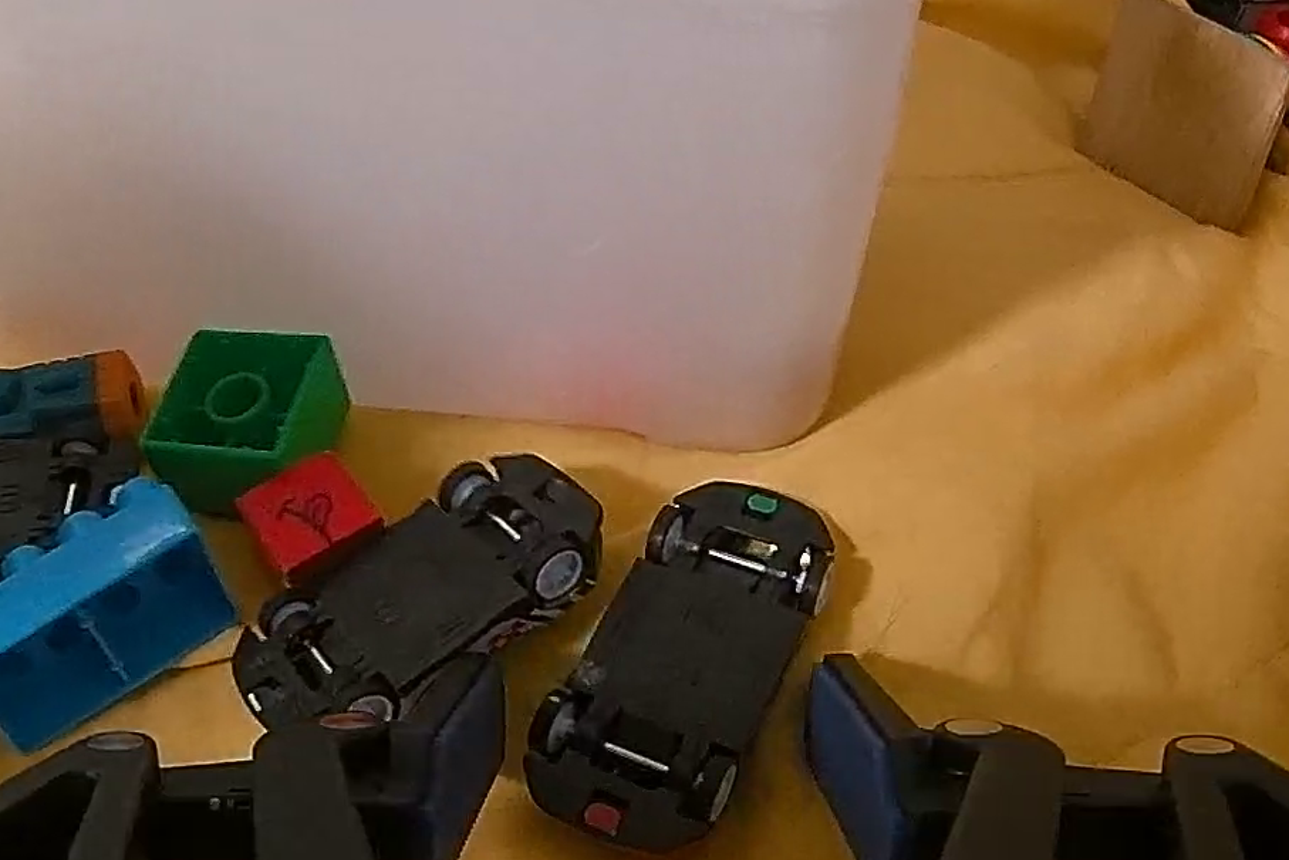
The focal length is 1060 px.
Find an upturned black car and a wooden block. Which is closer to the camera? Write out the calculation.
Upturned black car: at (678, 654), depth ≈ 15.7 cm
Wooden block: at (1190, 114), depth ≈ 28.1 cm
Depths: 15.7 < 28.1
Answer: upturned black car
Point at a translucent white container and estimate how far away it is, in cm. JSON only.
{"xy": [331, 73], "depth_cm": 15.6}
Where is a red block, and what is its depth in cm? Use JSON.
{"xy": [309, 519], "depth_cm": 17.4}
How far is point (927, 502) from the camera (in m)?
0.183
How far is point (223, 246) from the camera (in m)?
0.186
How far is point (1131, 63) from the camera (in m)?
0.289
